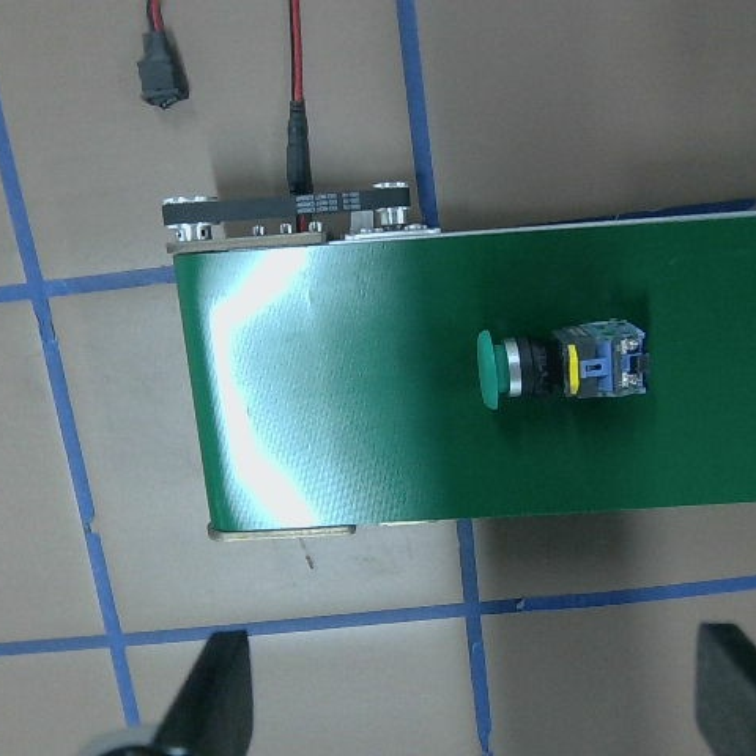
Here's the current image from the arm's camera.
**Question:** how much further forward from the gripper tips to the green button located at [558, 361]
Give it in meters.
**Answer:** 0.187 m

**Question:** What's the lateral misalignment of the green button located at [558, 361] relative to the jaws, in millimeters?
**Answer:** 55 mm to the right

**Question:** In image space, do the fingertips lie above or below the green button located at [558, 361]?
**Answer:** below

